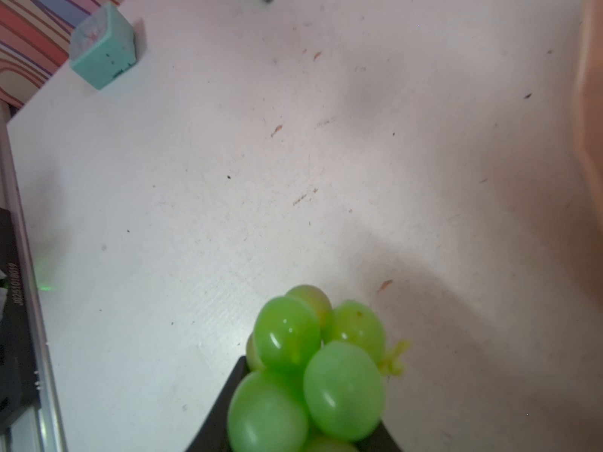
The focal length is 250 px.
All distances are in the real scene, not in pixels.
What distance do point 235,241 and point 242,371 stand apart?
0.093 metres

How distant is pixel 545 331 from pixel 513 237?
39mm

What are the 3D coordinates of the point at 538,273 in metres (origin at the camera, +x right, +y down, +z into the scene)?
(0.104, 0.019, 0.118)

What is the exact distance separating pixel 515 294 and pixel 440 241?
3.5cm

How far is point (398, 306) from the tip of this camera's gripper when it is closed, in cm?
6.4

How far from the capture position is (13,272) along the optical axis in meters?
0.213

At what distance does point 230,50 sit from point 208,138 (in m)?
0.088

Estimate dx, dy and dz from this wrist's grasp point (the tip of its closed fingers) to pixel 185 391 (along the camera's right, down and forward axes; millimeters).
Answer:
(-62, 41, 50)

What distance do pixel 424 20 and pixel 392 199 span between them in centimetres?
12.6

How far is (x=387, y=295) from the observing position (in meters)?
0.131

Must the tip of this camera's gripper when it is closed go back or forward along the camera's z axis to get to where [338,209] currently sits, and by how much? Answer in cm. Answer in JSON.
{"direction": "forward", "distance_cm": 5.8}

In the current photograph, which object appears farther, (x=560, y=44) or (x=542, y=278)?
(x=560, y=44)

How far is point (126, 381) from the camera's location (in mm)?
158

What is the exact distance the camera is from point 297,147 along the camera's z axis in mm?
174

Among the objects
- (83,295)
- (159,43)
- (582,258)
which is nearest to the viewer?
(582,258)

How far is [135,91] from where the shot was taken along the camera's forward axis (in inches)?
9.95

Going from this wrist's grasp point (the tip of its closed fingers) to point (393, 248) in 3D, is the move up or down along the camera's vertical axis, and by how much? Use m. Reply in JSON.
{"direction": "up", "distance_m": 0.039}

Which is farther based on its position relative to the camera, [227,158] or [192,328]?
[227,158]

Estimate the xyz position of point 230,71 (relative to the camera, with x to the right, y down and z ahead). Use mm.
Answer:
(-62, -127, 218)

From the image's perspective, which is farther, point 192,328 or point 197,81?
point 197,81

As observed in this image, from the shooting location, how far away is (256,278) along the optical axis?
0.153m

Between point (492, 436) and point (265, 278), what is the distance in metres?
0.119

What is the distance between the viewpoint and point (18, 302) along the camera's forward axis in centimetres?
20.0

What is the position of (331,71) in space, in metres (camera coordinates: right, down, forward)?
(0.021, -0.106, 0.186)

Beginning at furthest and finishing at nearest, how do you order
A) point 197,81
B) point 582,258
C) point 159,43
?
point 159,43 > point 197,81 > point 582,258

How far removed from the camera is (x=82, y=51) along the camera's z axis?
9.86 inches

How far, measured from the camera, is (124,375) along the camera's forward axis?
0.159m
